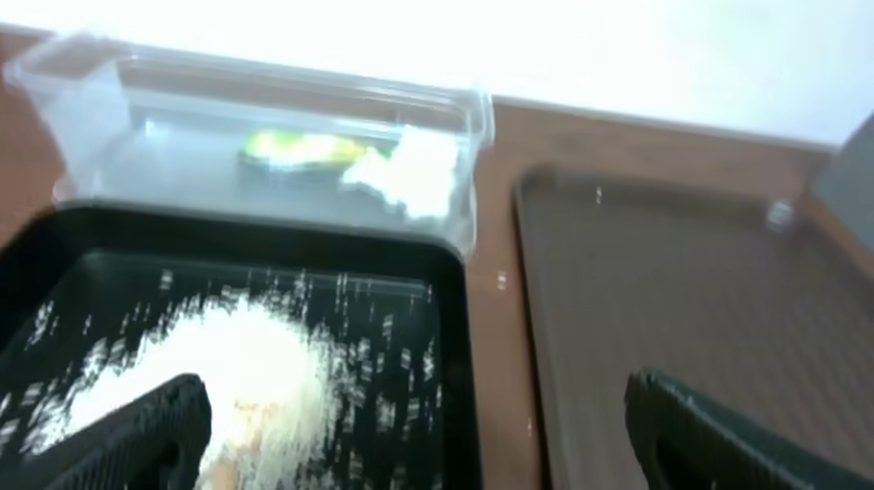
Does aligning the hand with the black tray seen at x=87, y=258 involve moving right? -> No.
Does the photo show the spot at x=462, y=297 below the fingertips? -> No.
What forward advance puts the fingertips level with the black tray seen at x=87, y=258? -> 206 mm.
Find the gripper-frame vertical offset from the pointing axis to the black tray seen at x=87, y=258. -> 84 mm down.
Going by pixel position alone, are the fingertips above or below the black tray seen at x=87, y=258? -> Below.
